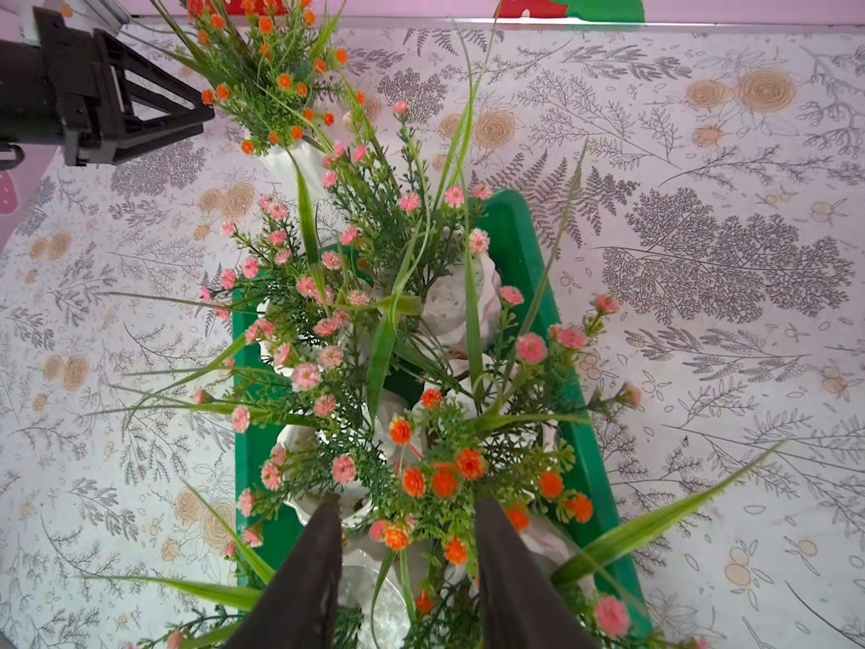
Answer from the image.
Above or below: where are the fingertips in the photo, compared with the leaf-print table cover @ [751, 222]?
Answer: below
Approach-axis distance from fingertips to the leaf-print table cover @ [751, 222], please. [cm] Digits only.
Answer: 21.8
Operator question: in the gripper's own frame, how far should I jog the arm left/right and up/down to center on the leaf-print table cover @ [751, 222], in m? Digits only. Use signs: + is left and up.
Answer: -0.263, 0.026
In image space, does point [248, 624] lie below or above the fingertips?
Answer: below
